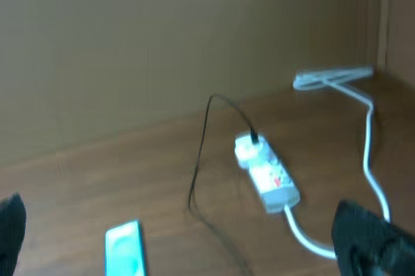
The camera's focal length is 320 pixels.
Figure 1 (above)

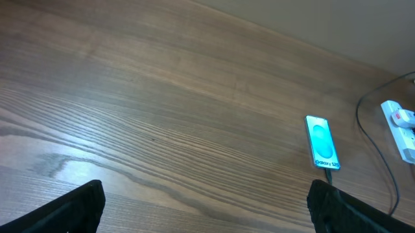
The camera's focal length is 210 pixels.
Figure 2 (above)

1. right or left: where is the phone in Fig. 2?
right
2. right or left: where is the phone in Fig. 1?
left
